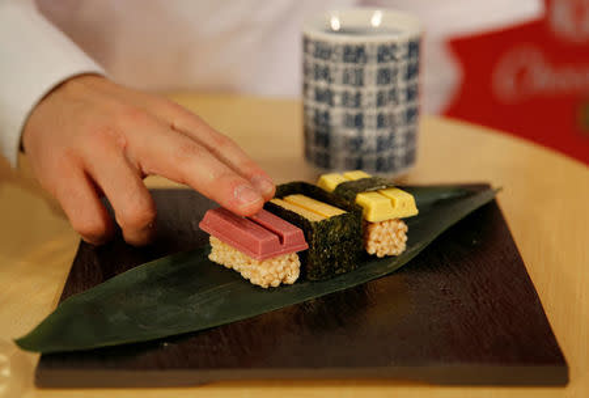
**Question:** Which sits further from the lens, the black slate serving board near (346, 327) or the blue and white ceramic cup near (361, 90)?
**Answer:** blue and white ceramic cup

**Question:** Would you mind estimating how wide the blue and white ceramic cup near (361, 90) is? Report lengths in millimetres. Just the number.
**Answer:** 78

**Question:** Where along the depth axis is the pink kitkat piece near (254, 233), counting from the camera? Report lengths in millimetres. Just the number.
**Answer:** 607

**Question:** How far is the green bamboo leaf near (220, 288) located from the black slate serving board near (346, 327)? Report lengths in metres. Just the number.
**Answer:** 0.077

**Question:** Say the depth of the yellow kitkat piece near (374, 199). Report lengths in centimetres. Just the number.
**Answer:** 64.2

